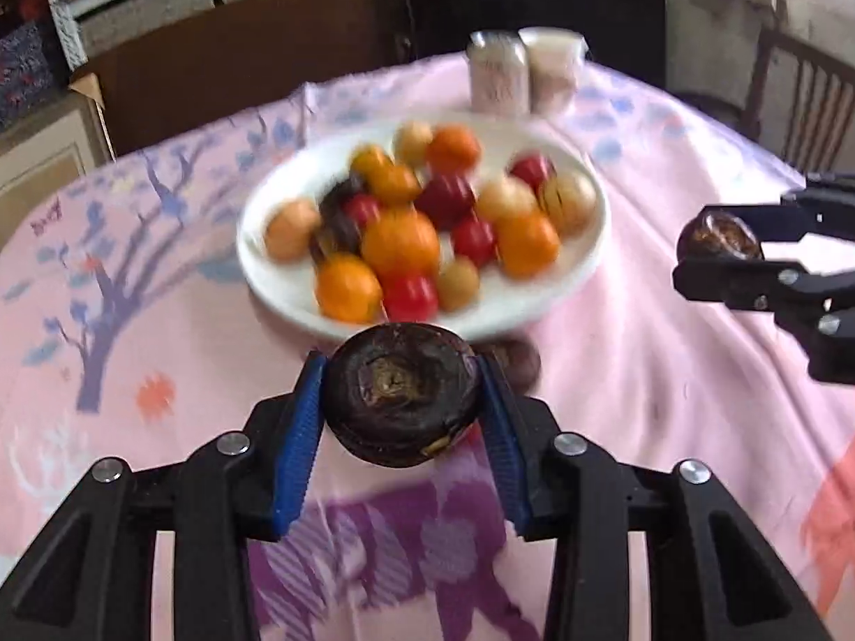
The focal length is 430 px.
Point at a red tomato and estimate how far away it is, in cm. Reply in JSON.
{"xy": [407, 297], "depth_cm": 22.3}
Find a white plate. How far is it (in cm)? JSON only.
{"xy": [326, 161], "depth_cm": 36.5}
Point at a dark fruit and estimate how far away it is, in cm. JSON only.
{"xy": [400, 388], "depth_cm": 10.5}
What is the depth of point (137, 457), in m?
0.192
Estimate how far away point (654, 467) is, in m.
0.160
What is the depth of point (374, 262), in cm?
24.4
